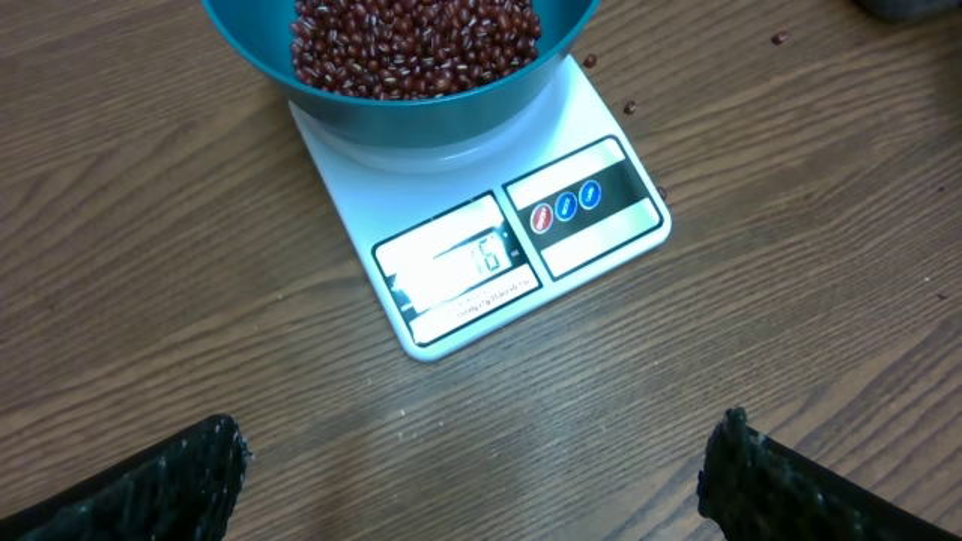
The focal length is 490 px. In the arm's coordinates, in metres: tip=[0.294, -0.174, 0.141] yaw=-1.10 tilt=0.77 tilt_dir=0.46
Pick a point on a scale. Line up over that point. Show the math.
Scale: pixel (492, 218)
Spot straight below the gripper: (474, 437)
Error right in the image ≈ 0.007 m
Error up in the image ≈ 0.104 m
Image right, in the arm's axes = (cos(yaw), sin(yaw)) = (cos(-1.10), sin(-1.10)) = (0.454, -0.891)
Image up, in the arm's axes = (-sin(yaw), cos(yaw)) = (0.891, 0.454)
Move = error right · image right + error up · image up = 0.007 · (0.454, -0.891) + 0.104 · (0.891, 0.454) = (0.096, 0.041) m
New position = tip + move = (0.294, -0.174) + (0.096, 0.041) = (0.390, -0.133) m
Distance to move = √(0.096² + 0.041²) = 0.104 m
Lined up before moving (within 0.02 m)? 0.104 ≥ 0.02, so no
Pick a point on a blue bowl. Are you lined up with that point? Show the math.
Blue bowl: pixel (423, 122)
Spot straight below the gripper: (474, 437)
Error right in the image ≈ -0.021 m
Error up in the image ≈ 0.113 m
Image right, in the arm's axes = (cos(yaw), sin(yaw)) = (cos(-1.10), sin(-1.10)) = (0.454, -0.891)
Image up, in the arm's axes = (-sin(yaw), cos(yaw)) = (0.891, 0.454)
Move = error right · image right + error up · image up = -0.021 · (0.454, -0.891) + 0.113 · (0.891, 0.454) = (0.091, 0.070) m
New position = tip + move = (0.294, -0.174) + (0.091, 0.070) = (0.385, -0.104) m
Distance to move = √(0.091² + 0.070²) = 0.115 m
Lined up (within 0.02 m)? 0.115 ≥ 0.02, so no
